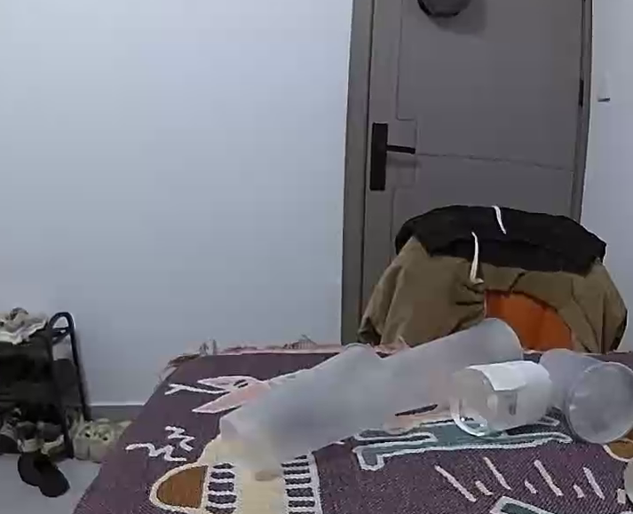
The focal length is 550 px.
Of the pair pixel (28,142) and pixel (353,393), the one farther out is pixel (28,142).
